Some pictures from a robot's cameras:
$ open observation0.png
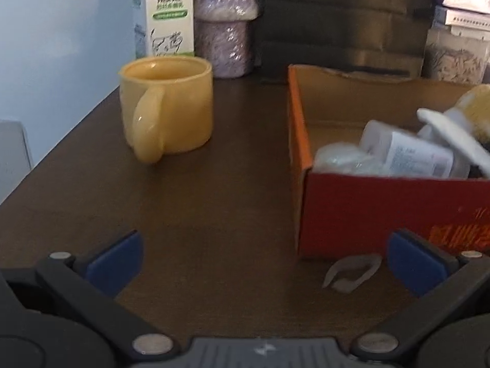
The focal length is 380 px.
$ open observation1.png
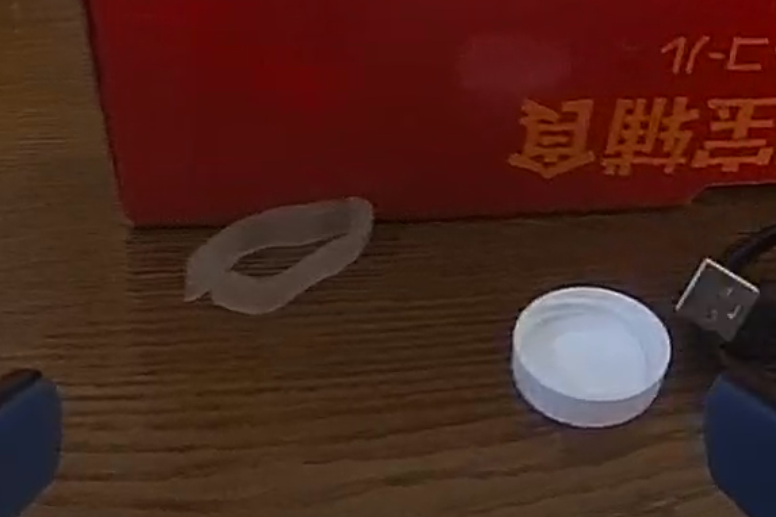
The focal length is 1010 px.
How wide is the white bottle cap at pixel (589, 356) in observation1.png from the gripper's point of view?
0.030 meters
